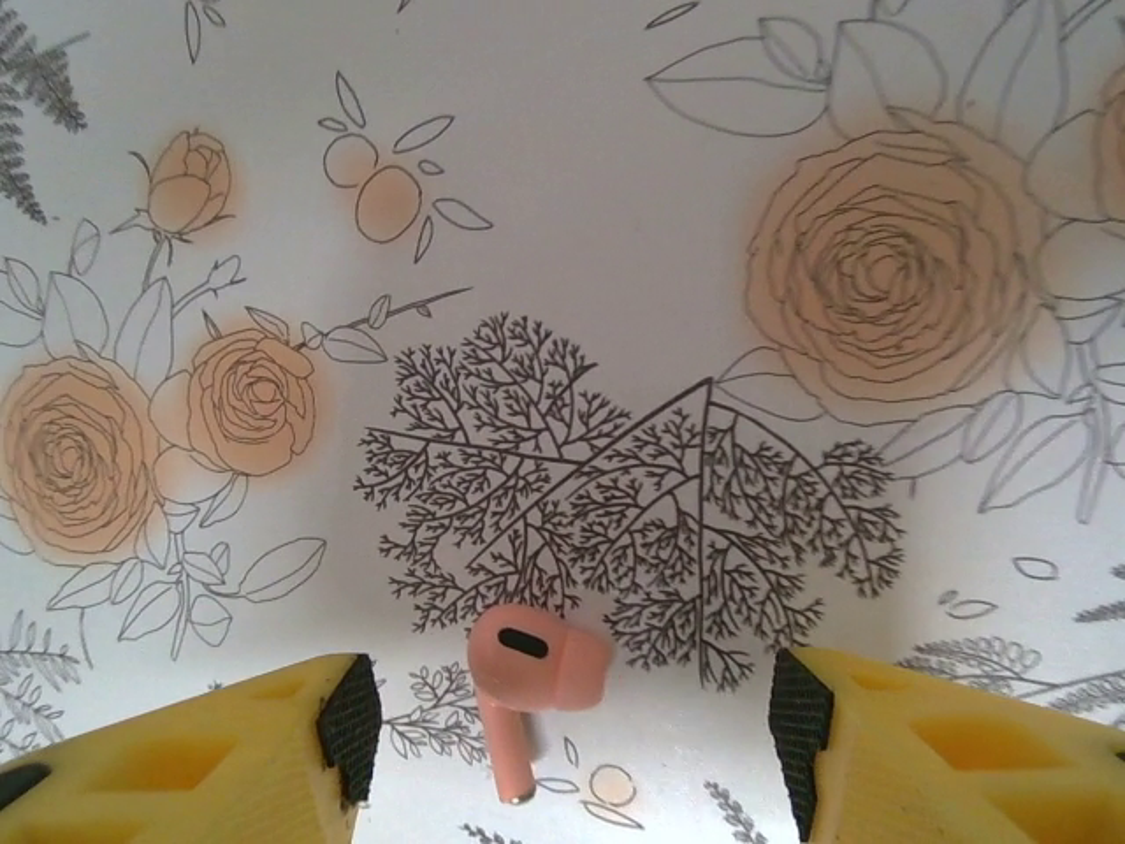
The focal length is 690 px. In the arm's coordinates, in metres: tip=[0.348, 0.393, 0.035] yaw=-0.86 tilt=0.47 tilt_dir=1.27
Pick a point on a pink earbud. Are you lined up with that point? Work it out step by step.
Pink earbud: at (533, 663)
Where the gripper would land: (589, 661)
Error right in the picture ≈ -0.008 m
Error up in the picture ≈ -0.001 m
Picture right, in the arm's axes = (cos(yaw), sin(yaw)) = (cos(-0.86), sin(-0.86)) = (0.652, -0.758)
Picture up, in the arm's axes = (-sin(yaw), cos(yaw)) = (0.758, 0.652)
Move = error right · picture right + error up · picture up = -0.008 · (0.652, -0.758) + (-0.001) · (0.758, 0.652) = (-0.006, 0.005) m
Target = tip + move = (0.348, 0.393) + (-0.006, 0.005) = (0.342, 0.398) m
Distance to move = √((-0.006)² + 0.005²) = 0.008 m
Lined up (within 0.02 m)? 0.008 < 0.02, so yes
